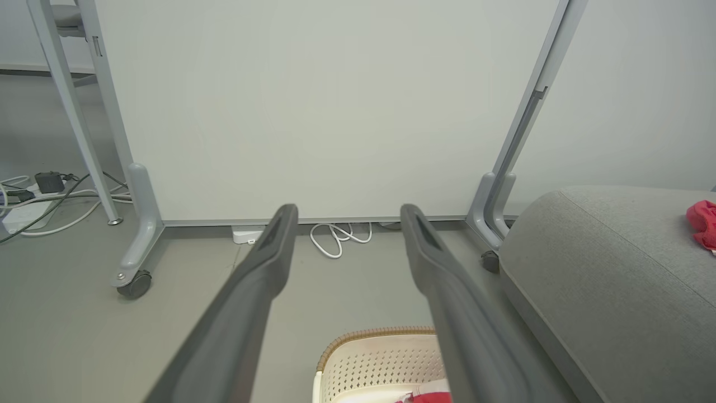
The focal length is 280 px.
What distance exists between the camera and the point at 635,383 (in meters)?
0.365

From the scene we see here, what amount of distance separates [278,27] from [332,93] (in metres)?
0.170

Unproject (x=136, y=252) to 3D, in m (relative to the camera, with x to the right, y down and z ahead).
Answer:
(-0.519, 0.139, 0.619)

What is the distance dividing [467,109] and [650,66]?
56.2 centimetres

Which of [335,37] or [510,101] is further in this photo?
[510,101]

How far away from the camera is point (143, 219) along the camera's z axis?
67.9cm

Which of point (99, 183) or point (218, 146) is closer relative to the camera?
point (218, 146)

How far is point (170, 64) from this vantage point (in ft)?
1.760

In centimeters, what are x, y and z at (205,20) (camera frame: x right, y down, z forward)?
(-29.5, -33.3, 51.0)

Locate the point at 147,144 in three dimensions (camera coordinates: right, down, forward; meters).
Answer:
(-0.483, -0.113, 0.609)

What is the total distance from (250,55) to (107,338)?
2.106 feet

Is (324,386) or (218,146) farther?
(218,146)

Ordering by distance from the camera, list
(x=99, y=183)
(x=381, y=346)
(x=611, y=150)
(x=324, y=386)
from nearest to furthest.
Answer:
(x=324, y=386), (x=381, y=346), (x=99, y=183), (x=611, y=150)

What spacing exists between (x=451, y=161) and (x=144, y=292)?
0.852m

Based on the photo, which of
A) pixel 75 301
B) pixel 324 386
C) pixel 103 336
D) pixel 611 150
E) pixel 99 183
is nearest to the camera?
pixel 324 386

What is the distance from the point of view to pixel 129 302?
0.587 metres

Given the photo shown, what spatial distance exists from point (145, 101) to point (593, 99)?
1151 millimetres

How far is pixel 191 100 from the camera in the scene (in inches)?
22.81

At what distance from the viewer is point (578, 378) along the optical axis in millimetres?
459

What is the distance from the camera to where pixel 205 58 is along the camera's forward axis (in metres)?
0.543

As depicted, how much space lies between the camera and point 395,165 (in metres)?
0.764

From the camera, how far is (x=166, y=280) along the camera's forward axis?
2.140 ft

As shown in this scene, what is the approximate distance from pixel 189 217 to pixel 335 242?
1.360ft
